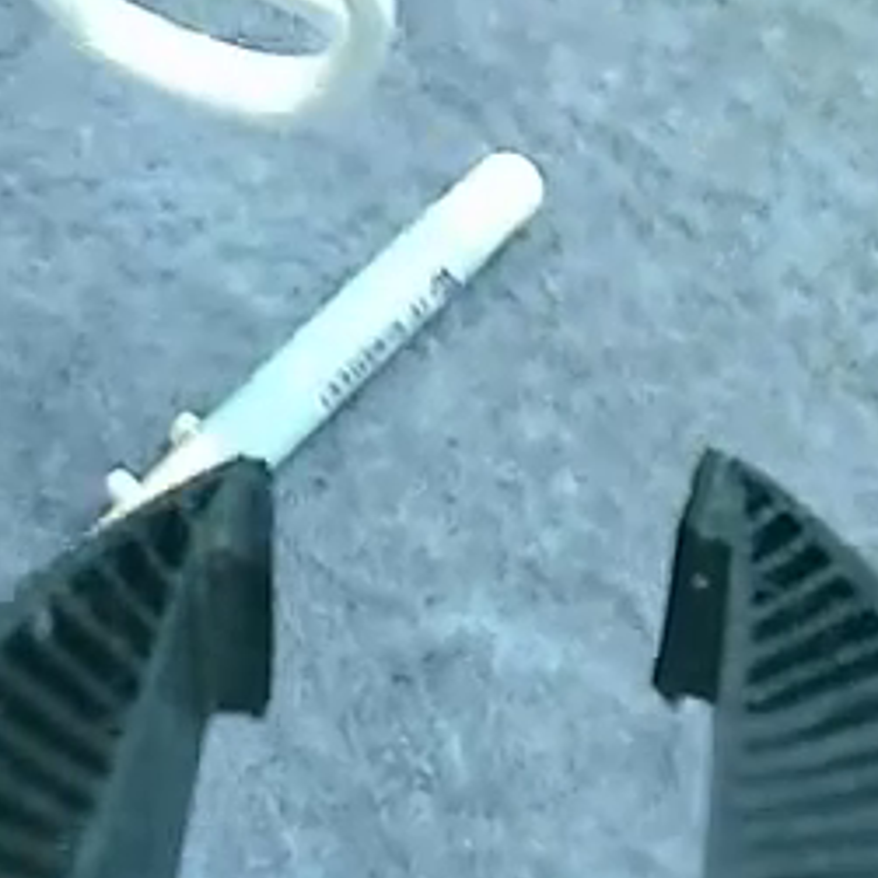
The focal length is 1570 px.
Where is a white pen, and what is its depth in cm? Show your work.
Location: (334, 355)
Opposite edges: (300, 326), (355, 390)
Size in pixels = √((355 − 300)² + (390 − 326)²) = 84 px
Real size ≈ 1.2 cm
Depth = focal length × real size / size in pixels = 1570 × 1.2 / 84 = 22.4 cm
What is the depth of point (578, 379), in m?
0.227
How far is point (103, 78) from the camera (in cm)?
26.7
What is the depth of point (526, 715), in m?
0.207
